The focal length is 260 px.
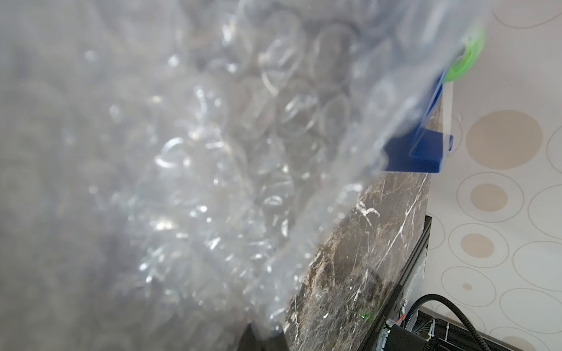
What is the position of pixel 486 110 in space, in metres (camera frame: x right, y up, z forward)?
(0.378, 0.111, 0.525)

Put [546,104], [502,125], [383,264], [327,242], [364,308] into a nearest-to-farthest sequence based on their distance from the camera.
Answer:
[327,242], [364,308], [383,264], [546,104], [502,125]

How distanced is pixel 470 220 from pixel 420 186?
216mm

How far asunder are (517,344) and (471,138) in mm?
480

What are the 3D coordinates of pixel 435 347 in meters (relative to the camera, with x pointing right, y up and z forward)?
(0.217, -0.228, 0.379)

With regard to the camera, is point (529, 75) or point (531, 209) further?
point (531, 209)

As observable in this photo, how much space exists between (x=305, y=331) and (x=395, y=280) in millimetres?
304

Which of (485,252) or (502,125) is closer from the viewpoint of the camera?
(502,125)

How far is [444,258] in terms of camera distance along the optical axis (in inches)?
26.38

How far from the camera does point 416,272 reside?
59.1 cm

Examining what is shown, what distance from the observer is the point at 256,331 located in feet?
0.272

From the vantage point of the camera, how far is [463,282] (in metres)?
0.666

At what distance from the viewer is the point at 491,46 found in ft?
1.606

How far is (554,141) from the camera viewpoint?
0.487m

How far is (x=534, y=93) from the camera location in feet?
1.577

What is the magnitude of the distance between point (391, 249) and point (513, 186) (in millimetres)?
312

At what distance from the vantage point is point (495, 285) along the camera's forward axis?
625mm
